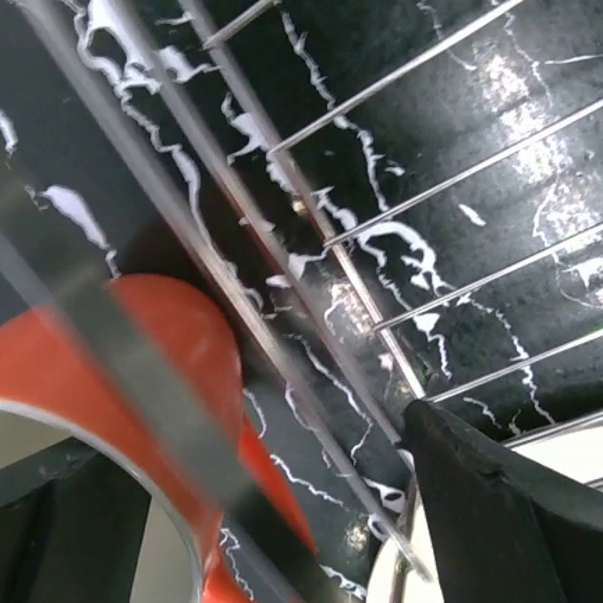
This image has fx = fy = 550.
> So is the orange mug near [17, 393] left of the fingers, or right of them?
That's left.
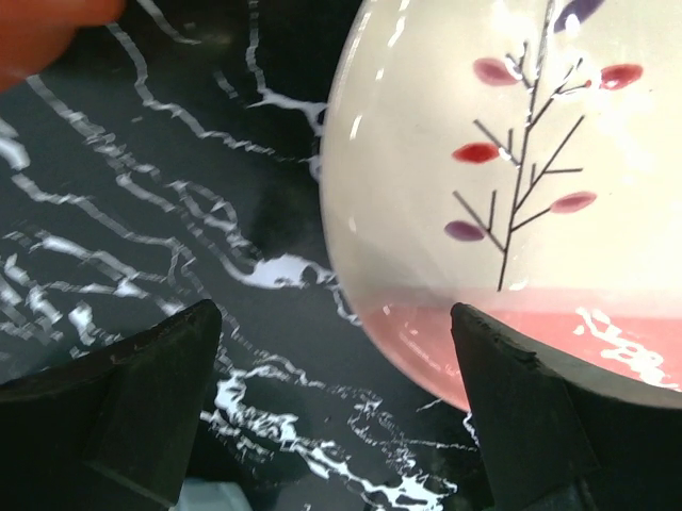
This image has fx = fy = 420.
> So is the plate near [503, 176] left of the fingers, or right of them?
That's right.
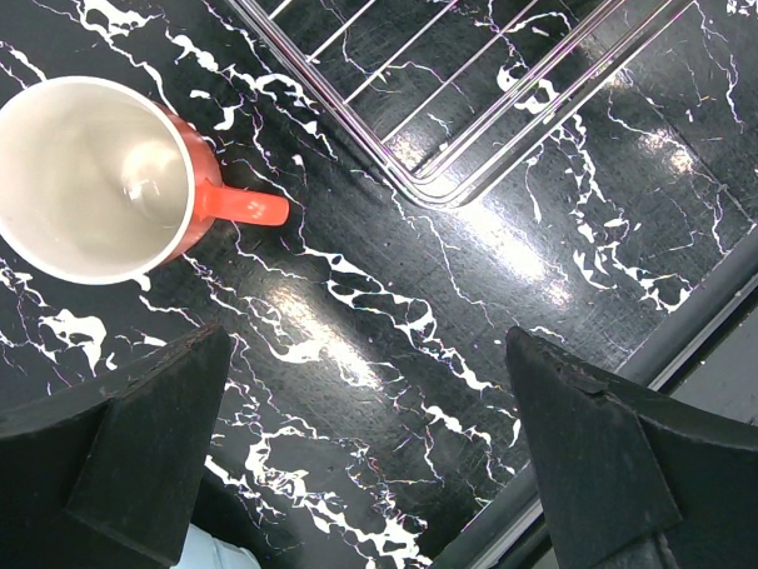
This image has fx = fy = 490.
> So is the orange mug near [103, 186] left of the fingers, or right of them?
That's left.
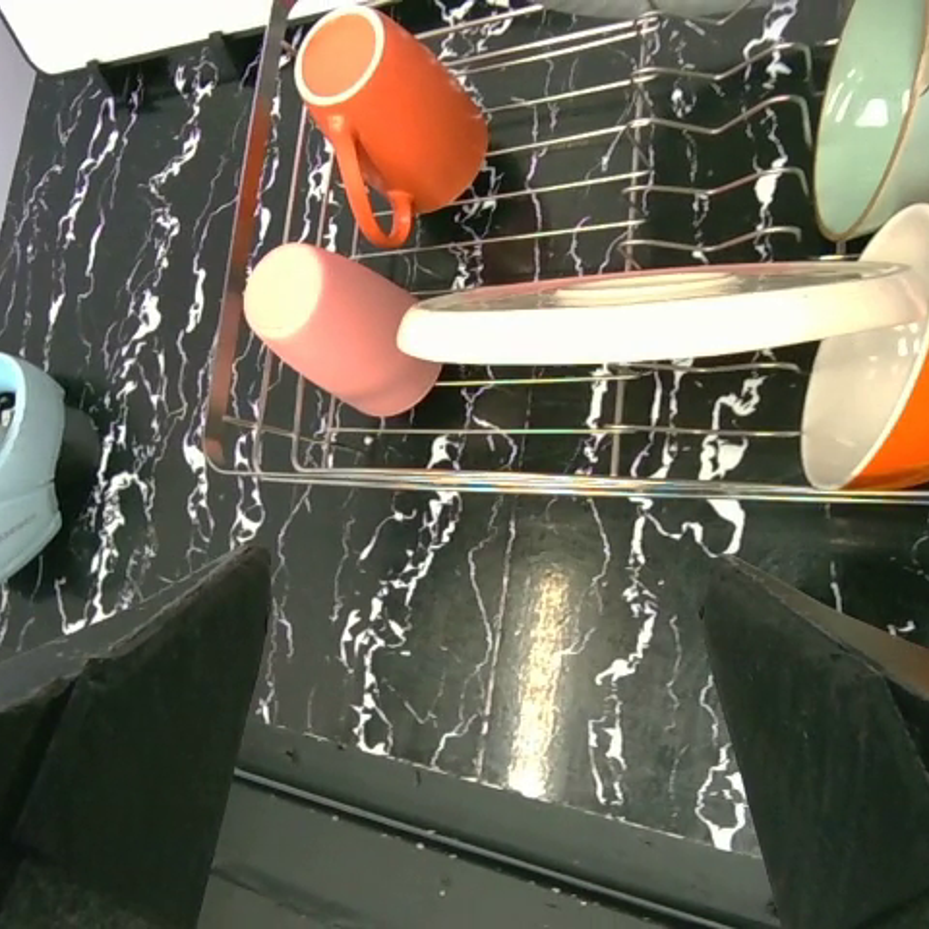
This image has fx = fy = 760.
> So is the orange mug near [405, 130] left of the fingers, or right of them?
That's left.
